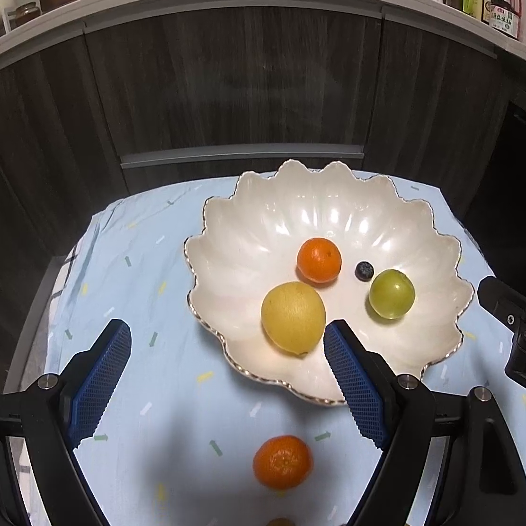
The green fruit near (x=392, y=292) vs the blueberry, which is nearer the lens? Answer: The green fruit is in front.
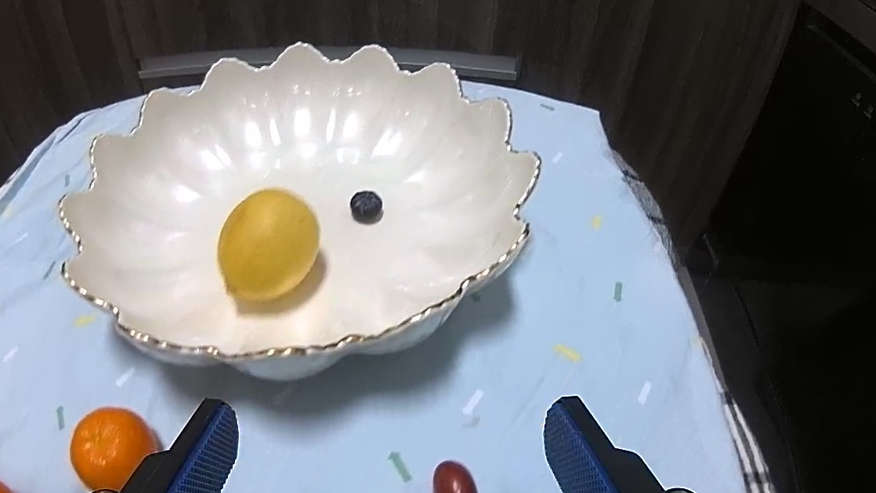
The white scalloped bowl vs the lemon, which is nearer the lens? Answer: The lemon is in front.
